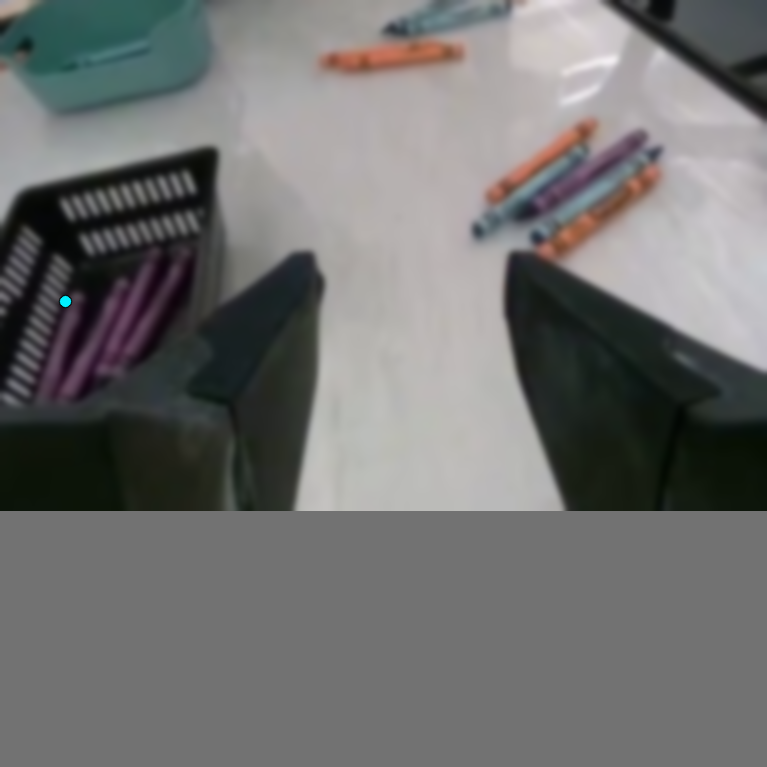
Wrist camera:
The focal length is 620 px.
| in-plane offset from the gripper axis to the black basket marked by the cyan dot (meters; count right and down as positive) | (-0.165, +0.122) |
